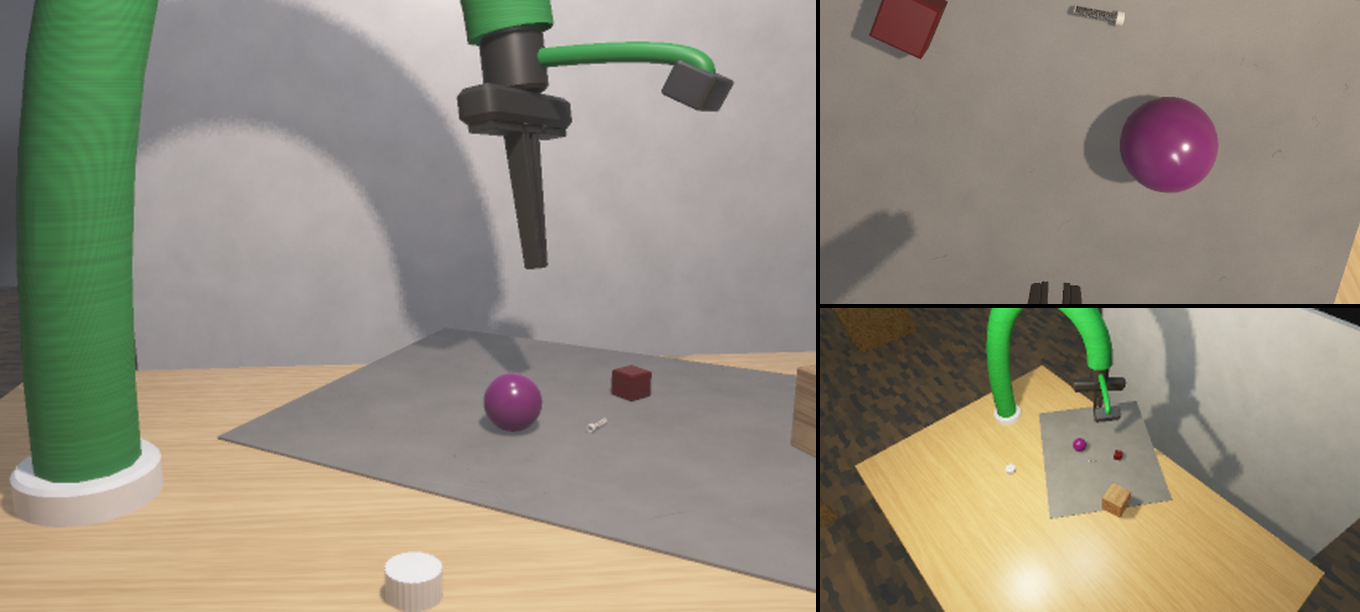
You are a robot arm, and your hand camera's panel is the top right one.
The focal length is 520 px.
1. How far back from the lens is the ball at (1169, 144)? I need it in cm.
21.4cm.
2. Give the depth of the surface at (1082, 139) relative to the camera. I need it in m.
0.253m.
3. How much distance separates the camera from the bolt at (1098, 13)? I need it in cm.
22.3cm.
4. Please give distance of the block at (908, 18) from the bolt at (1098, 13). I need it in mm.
79mm.
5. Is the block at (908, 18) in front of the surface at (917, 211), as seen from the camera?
Yep.
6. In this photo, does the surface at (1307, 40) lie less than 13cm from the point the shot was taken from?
Nope.
